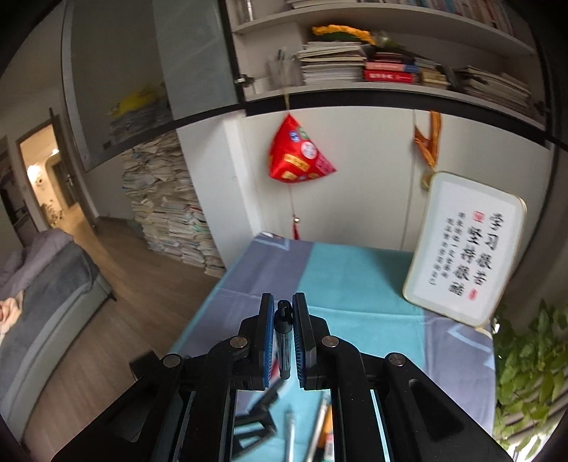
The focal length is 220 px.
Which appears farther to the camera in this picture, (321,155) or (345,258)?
(321,155)

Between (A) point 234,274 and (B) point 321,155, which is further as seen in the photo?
(B) point 321,155

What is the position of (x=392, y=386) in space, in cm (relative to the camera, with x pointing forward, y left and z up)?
(5.3, -3.5, -4.7)

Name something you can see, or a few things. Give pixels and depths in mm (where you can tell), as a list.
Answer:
- potted plant (529, 362)
- dark pen (284, 337): 118 mm

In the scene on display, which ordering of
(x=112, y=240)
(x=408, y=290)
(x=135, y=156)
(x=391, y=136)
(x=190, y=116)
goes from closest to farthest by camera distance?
(x=408, y=290), (x=190, y=116), (x=391, y=136), (x=135, y=156), (x=112, y=240)

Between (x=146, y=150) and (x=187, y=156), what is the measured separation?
1.404 ft

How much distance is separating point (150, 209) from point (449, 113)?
1604 mm

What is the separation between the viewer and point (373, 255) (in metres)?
0.472

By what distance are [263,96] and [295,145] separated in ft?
0.739

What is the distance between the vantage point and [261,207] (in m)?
0.821

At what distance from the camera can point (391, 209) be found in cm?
61.2

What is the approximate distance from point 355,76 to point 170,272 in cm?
147.5

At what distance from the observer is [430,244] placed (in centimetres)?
31.4

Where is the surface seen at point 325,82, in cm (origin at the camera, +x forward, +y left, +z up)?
(49.8, -12.3, 46.1)

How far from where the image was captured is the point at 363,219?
2.217ft

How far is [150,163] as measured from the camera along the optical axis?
0.977 meters

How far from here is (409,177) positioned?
0.528 meters

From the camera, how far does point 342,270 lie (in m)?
0.454
